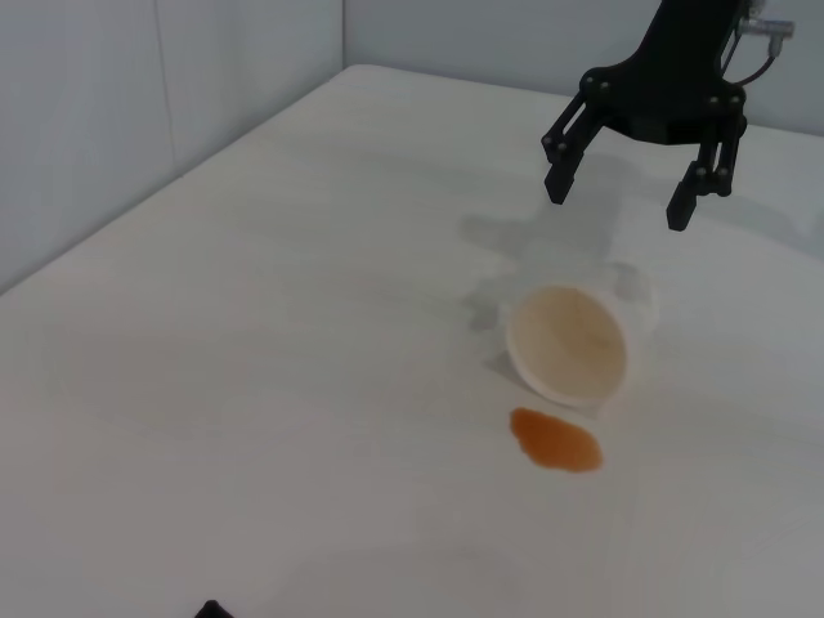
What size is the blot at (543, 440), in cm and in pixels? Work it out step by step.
True size ≈ 4.9 cm
Edge pixels: (511, 429), (601, 461)
Apparent size = √((601 - 511)² + (461 - 429)²) = 96 px
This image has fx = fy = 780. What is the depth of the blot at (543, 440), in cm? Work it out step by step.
Distance = focal length · true size / apparent size = 780 · 4.9 / 96 = 39.8 cm
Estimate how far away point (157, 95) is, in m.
0.606
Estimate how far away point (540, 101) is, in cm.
89.1
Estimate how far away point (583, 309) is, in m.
0.426
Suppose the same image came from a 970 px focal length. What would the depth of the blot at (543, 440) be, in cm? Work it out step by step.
Distance = focal length · true size / apparent size = 970 · 4.9 / 96 = 49.5 cm
